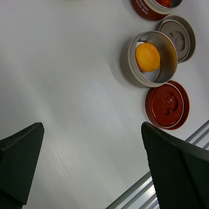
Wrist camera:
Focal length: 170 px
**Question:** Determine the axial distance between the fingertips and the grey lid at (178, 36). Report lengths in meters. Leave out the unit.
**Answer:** 0.330

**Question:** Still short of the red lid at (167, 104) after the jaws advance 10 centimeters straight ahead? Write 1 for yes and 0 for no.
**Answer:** 1

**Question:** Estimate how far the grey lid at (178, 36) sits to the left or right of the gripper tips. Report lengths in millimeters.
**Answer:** right by 222

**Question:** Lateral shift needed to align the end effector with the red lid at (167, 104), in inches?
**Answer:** right by 7.2

